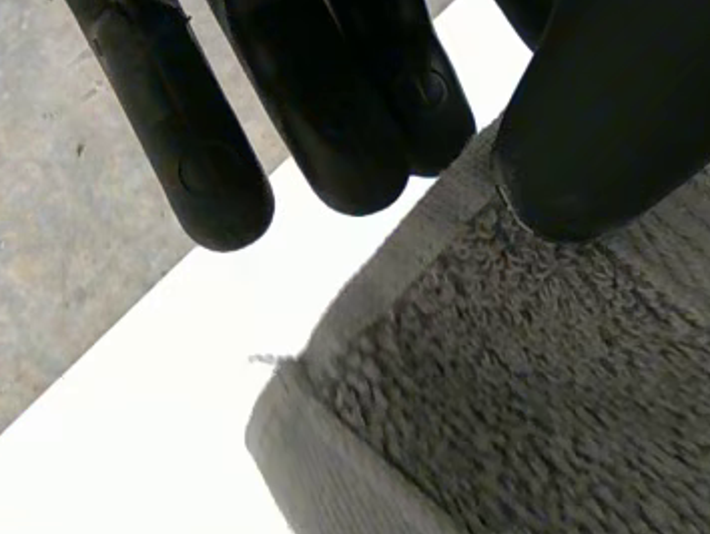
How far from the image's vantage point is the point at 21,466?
492mm

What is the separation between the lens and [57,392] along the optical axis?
1.768 feet

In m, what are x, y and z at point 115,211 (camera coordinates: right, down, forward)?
(-0.161, -0.039, 0.557)

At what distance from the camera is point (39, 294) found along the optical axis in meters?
0.55

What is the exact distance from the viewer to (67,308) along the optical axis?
1.817ft

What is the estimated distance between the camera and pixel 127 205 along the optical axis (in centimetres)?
56.0

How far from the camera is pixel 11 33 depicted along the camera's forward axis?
0.52 metres

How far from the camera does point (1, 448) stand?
521 millimetres

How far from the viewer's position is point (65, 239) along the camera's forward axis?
54.7cm

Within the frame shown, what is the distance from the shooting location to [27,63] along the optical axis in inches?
20.59

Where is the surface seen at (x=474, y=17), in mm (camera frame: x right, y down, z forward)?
(91, -190, 581)
